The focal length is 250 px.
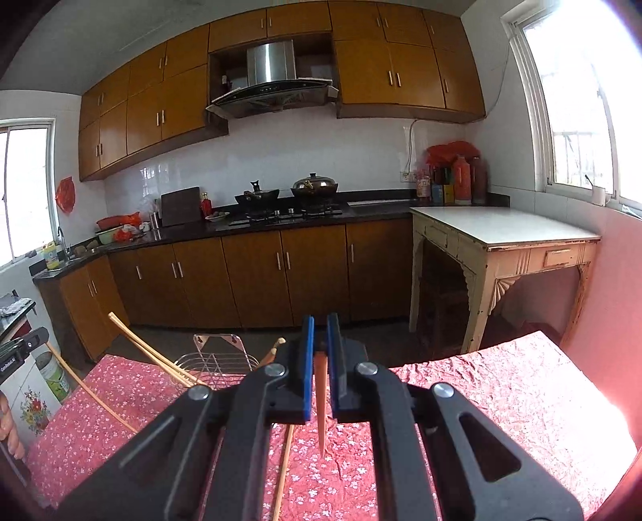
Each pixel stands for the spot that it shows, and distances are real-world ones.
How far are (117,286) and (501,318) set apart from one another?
306.4 centimetres

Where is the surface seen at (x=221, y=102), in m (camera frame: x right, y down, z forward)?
(-0.640, -1.031, 1.260)

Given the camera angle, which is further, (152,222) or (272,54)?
(152,222)

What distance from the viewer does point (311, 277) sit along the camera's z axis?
1.515 metres

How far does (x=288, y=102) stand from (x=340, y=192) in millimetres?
809

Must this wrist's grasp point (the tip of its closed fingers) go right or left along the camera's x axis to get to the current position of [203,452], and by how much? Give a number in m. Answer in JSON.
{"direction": "left", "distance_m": 0.035}

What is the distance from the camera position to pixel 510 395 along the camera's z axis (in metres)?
0.310

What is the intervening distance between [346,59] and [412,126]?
783 mm

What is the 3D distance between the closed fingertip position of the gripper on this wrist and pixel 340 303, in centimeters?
147.5

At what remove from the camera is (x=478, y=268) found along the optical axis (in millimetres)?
668

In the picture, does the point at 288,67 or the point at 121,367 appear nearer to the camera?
the point at 121,367

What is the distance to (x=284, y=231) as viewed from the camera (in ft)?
4.646

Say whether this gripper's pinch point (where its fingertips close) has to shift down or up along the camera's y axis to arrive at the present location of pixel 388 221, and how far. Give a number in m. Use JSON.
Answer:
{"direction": "up", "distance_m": 0.268}

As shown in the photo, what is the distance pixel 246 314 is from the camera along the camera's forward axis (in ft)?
5.301

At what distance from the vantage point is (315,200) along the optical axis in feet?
5.280

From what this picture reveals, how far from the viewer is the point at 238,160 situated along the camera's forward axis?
5.936 ft

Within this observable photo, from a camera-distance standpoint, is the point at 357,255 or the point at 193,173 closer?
the point at 357,255

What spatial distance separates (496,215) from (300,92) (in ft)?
4.536

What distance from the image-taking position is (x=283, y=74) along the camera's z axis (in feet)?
4.334

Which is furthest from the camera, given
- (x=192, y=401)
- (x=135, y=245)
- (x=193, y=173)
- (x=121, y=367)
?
(x=193, y=173)

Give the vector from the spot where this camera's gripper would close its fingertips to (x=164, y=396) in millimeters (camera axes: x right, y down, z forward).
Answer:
(-330, 250, 258)

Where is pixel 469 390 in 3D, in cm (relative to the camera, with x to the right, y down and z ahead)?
(28.3, 24.5, 35.7)

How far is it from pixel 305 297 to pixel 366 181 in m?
1.020

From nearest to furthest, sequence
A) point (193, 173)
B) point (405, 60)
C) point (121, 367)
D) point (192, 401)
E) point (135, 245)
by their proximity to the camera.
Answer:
point (192, 401) < point (121, 367) < point (405, 60) < point (135, 245) < point (193, 173)

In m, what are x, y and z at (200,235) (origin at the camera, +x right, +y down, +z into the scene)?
(-0.760, -0.169, 1.438)

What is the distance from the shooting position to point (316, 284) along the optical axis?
153.0 centimetres

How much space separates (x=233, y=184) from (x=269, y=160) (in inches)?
14.05
